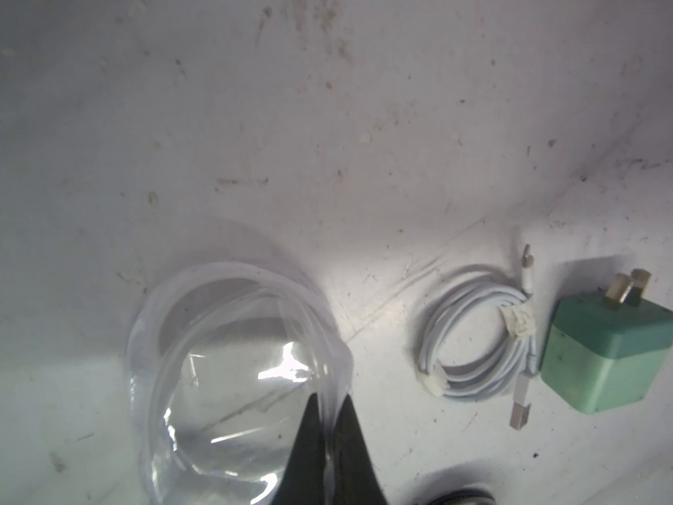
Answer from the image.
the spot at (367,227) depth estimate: 10.5 cm.
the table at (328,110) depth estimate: 8.9 cm.
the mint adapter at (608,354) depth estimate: 12.1 cm.
